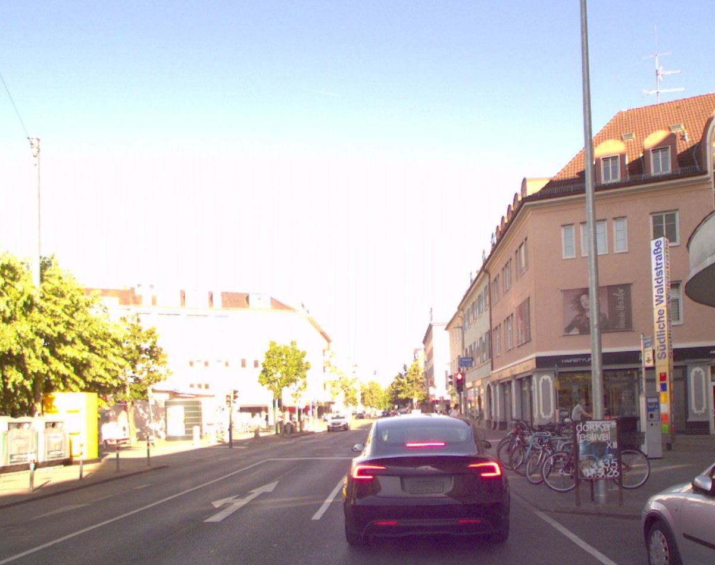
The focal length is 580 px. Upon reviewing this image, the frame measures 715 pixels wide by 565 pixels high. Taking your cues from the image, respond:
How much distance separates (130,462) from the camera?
67.4 feet

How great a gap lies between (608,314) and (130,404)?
2693 cm

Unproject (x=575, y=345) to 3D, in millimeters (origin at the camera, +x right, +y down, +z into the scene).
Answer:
(10166, 2903, 26091)

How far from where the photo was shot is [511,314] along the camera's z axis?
1294 inches

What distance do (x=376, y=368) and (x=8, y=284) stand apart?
48.0 meters

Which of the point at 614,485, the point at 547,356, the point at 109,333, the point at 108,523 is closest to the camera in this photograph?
the point at 108,523

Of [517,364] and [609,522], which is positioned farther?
[517,364]

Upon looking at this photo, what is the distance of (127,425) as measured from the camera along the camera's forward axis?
117 ft

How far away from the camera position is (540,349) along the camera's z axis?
26.7 m

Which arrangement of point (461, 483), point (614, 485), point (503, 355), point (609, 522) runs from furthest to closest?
point (503, 355), point (614, 485), point (609, 522), point (461, 483)

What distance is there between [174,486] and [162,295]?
242ft

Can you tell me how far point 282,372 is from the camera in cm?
4413

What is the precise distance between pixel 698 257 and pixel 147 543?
9905 mm

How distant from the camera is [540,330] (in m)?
26.9

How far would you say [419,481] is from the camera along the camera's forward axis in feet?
18.3

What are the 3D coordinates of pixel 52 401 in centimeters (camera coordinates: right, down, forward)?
(-1031, 407, 1992)

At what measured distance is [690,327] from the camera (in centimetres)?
2427

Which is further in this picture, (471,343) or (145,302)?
(145,302)

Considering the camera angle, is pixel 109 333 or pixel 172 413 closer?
pixel 109 333

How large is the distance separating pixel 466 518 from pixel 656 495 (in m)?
1.78

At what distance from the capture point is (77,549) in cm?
662

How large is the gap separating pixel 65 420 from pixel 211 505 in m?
12.9

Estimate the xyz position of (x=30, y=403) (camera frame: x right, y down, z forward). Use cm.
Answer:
(-1067, 400, 1929)
